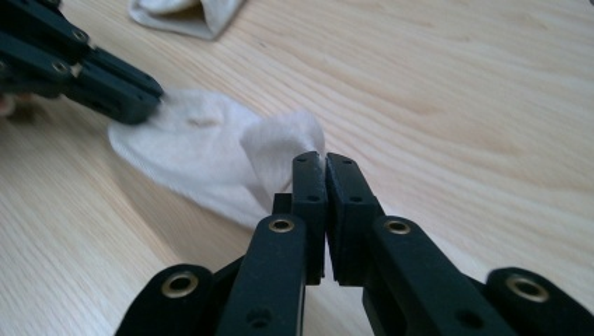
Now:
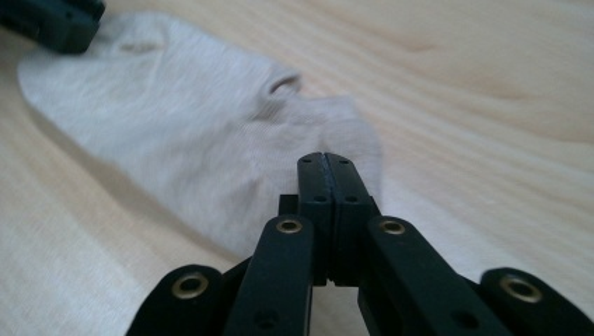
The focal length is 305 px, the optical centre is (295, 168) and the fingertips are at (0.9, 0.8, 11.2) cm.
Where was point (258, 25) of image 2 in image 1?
[292, 94]
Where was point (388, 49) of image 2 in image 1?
[400, 112]
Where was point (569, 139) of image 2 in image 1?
[557, 186]
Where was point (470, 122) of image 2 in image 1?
[472, 172]
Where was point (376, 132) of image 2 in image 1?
[394, 180]
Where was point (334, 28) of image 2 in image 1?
[354, 96]
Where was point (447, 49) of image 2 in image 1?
[449, 112]
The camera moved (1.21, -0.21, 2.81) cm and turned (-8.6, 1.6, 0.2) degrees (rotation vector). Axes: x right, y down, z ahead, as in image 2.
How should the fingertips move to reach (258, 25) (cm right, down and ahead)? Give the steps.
Same point in image 1: (292, 94)
Lens distortion: small
Corrected for the turn = (292, 94) rotated by (8.6, -1.6, -0.2) degrees = (283, 43)
Shift in x = 283 - 258 = 25 px
Pixels from centre = 283 - 295 = -12 px
Depth = (focal length · move right - pixels from centre · move ahead) / shift = (305 · 1.21 - (-12) · 2.81) / 25 = (369.05 - (-33.72)) / 25 = 402.77 / 25 = 16.1 cm
Right of the camera = (x - centre x) · depth / focal length = (258 - 295) · 16.1 / 305 = -2.0 cm
Down from the camera = (y - centre y) · depth / focal length = (25 - 168) · 16.1 / 305 = -7.5 cm
Offset = (right, down, depth) - fingertips = (-2.0, -7.5, 16.1) - (0.9, 0.8, 11.2) = (-2.9, -8.3, 4.9) cm
Would closing now pinch that exact spot? no
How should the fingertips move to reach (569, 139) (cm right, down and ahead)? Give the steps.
Same point in image 1: (557, 186)
Lens distortion: small
Corrected for the turn = (557, 186) rotated by (8.6, -1.6, -0.2) degrees = (543, 139)
Shift in x = 543 - 569 = -26 px
Pixels from centre = 543 - 295 = 248 px
Depth = (focal length · move right - pixels from centre · move ahead) / shift = (305 · 1.21 - 248 · 2.81) / (-26) = (369.05 - 696.88) / (-26) = -327.83 / (-26) = 12.6 cm
Right of the camera = (x - centre x) · depth / focal length = (569 - 295) · 12.6 / 305 = 11.3 cm
Down from the camera = (y - centre y) · depth / focal length = (139 - 168) · 12.6 / 305 = -1.2 cm
Offset = (right, down, depth) - fingertips = (11.3, -1.2, 12.6) - (0.9, 0.8, 11.2) = (10.4, -2.0, 1.4) cm
Would closing now pinch that exact spot? no
